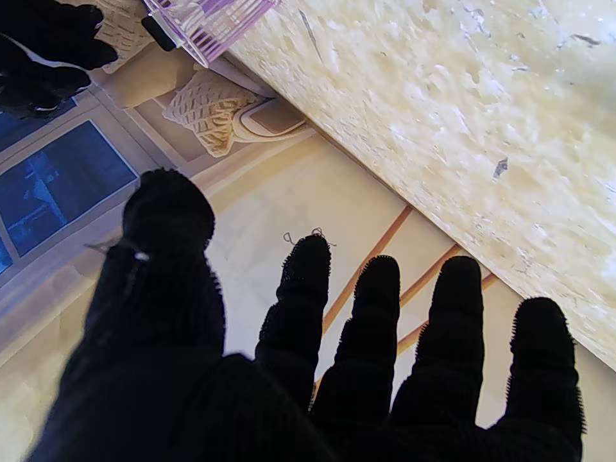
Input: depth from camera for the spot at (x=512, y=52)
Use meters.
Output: 0.175m.
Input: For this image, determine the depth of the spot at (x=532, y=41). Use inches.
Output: 6.3in.
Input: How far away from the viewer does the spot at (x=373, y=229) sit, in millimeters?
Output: 520mm.
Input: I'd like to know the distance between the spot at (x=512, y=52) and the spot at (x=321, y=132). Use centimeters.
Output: 45.7cm.
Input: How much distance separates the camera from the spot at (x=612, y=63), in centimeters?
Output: 13.7cm.
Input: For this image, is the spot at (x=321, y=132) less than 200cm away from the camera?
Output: Yes.
